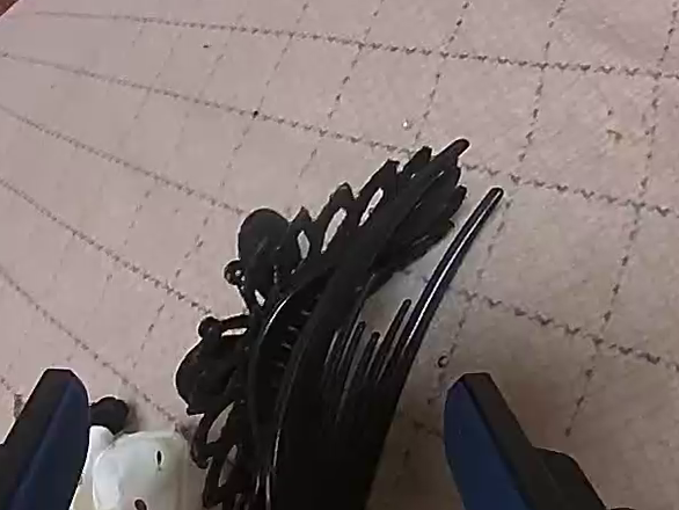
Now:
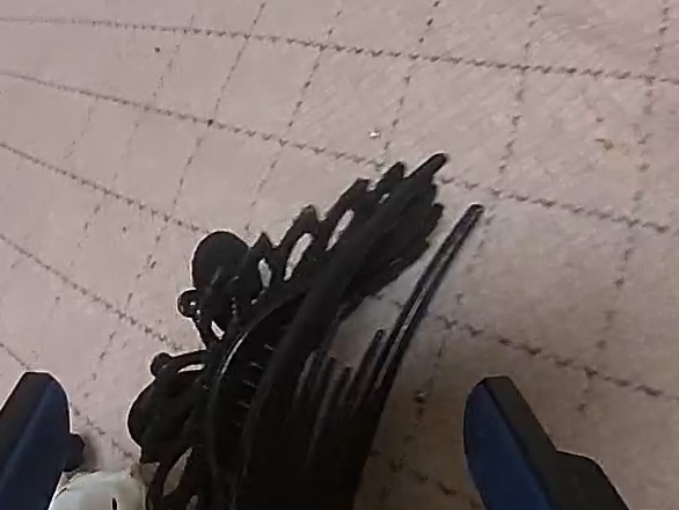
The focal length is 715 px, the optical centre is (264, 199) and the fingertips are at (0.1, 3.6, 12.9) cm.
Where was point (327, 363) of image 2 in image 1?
[357, 329]
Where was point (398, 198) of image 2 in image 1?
[423, 178]
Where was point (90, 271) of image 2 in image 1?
[141, 250]
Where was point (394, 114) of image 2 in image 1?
[425, 106]
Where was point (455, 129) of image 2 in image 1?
[481, 120]
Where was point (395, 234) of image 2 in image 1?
[421, 212]
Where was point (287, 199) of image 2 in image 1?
[326, 182]
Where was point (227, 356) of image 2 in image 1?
[268, 321]
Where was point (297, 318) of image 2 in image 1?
[328, 289]
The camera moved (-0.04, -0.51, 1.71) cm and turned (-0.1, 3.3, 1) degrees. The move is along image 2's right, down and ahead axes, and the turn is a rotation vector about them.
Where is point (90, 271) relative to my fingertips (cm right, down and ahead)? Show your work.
In image 1: (141, 250)
Lens distortion: small
Without the rotation = (141, 250) rotated by (0.1, -3.3, -1) degrees = (99, 252)
Parallax in y = 252 - 271 = -19 px
Pixels from centre = 252 - 199 = 53 px
Depth = (focal length · move down - pixels from centre · move ahead) / parallax = (715 · (-0.51) - 53 · 1.71) / (-19) = (-364.65 - 90.63) / (-19) = -455.28 / (-19) = 24.0 cm
Right of the camera ≈ -6.0 cm
Down from the camera ≈ 2.5 cm
Offset = (right, down, depth) - fingertips = (-6.0, 2.5, 24.0) - (0.1, 3.6, 12.9) = (-6.1, -1.1, 11.1) cm
Between the fingers? no
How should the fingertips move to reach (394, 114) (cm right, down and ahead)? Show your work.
In image 1: (425, 106)
Lens distortion: too large to triangulate
Estimated depth ≈ 19.3 cm
Right of the camera = (x - centre x) · depth / focal length = (394 - 264) · 19.3 / 715 = 3.5 cm
Down from the camera = (y - centre y) · depth / focal length = (114 - 199) · 19.3 / 715 = -2.3 cm
Offset = (right, down, depth) - fingertips = (3.5, -2.3, 19.3) - (0.1, 3.6, 12.9) = (3.4, -5.9, 6.4) cm
Between the fingers? no
